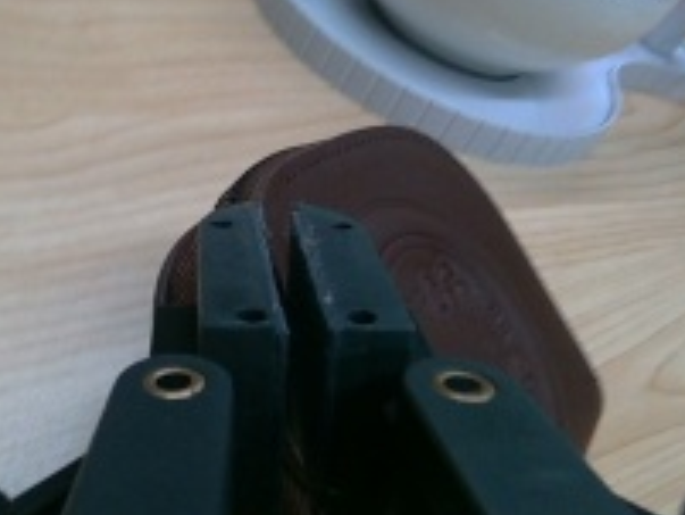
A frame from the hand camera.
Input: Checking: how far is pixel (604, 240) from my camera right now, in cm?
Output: 28.6
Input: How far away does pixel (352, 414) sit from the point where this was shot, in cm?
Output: 8.2
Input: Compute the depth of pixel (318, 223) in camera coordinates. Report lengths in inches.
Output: 4.1
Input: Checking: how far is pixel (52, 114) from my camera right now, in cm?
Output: 20.2
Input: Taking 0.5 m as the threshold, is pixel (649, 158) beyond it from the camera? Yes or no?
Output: No.
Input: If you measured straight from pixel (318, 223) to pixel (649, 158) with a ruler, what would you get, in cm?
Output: 28.3
